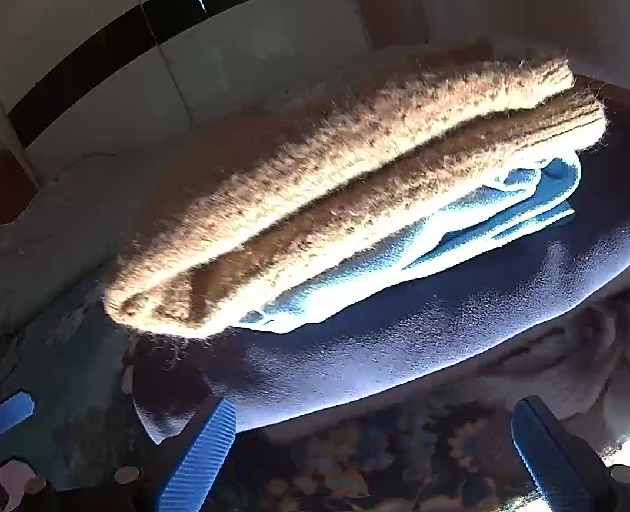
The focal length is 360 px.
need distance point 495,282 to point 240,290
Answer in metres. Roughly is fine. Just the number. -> 0.13
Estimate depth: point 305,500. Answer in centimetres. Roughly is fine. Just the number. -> 20
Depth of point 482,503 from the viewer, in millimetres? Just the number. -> 158
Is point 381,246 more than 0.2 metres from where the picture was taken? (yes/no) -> no
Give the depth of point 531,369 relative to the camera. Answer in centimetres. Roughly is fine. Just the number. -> 21
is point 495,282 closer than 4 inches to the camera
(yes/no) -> no
